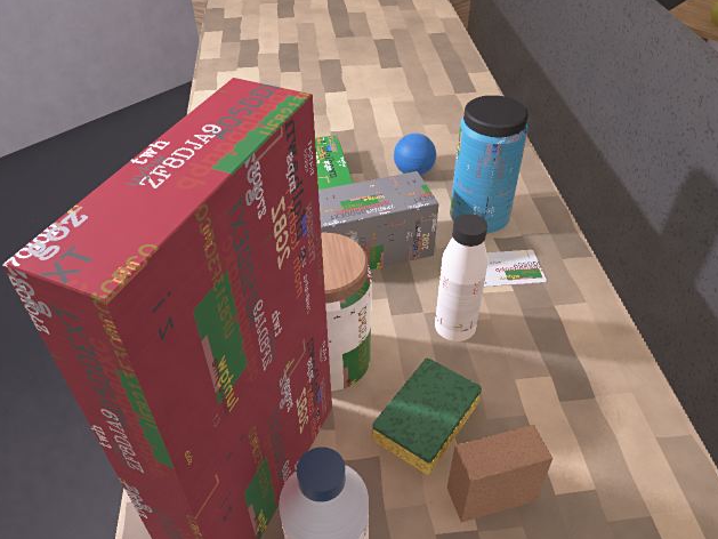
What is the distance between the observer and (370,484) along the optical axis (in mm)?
525

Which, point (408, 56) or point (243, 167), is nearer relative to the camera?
point (243, 167)

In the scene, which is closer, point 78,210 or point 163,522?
point 78,210

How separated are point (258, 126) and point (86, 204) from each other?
0.098 m

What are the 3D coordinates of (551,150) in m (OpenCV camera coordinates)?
(0.390, -0.241, 1.270)

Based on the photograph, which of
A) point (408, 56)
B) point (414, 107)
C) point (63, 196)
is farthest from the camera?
point (63, 196)

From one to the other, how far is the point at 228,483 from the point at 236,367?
0.293ft

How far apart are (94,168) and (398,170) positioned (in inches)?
79.84

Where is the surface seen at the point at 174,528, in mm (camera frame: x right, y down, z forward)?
(-118, 166, 402)

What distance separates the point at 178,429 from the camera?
32.4cm

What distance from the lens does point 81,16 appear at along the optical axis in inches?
100.12

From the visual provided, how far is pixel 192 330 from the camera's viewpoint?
31.0cm

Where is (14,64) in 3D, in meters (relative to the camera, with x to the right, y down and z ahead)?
(-1.346, -0.800, 2.450)

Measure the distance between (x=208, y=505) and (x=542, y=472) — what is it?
25.1cm

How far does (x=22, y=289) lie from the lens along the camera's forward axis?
0.874ft

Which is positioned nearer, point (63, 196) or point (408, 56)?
point (408, 56)

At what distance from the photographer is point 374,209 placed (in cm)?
66.9

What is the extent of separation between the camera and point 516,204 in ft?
2.620

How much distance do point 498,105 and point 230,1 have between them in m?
0.834

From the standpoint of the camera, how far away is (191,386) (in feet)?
1.063

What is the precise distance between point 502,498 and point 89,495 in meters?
1.333

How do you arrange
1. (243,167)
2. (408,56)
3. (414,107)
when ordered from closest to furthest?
(243,167) < (414,107) < (408,56)

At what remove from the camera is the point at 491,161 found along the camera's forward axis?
68.0 cm
